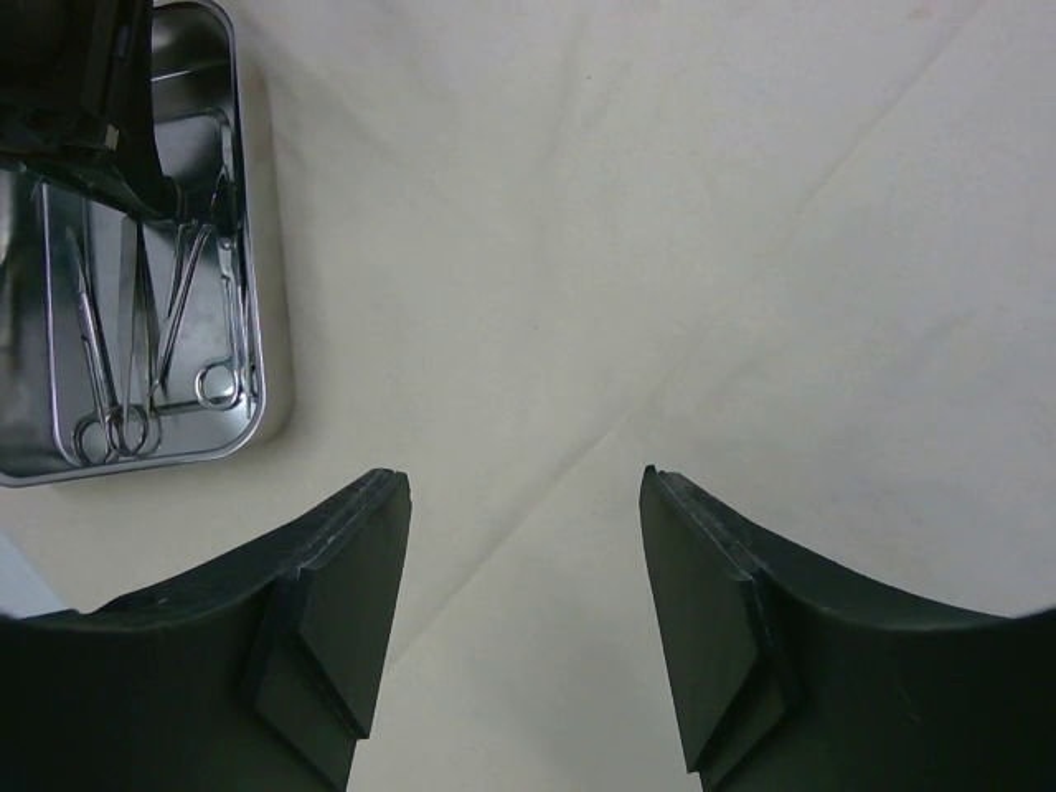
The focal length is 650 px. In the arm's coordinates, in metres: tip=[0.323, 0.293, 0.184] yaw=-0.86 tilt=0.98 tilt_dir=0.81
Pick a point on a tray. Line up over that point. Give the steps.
Tray: pixel (259, 330)
Where the gripper would land: (566, 468)
Error right in the image ~ -0.146 m
Error up in the image ~ 0.066 m
Image right, in the arm's axes = (cos(yaw), sin(yaw)) = (cos(-0.86), sin(-0.86)) = (0.652, -0.758)
Image up, in the arm's axes = (-sin(yaw), cos(yaw)) = (0.758, 0.652)
Move = error right * image right + error up * image up = -0.146 * (0.652, -0.758) + 0.066 * (0.758, 0.652) = (-0.045, 0.154) m
Goal = tip + move = (0.323, 0.293) + (-0.045, 0.154) = (0.278, 0.447) m
Length of the move = sqrt((-0.045)**2 + 0.154**2) = 0.160 m
Lined up before the move (within 0.02 m)? 0.160 >= 0.02, so no
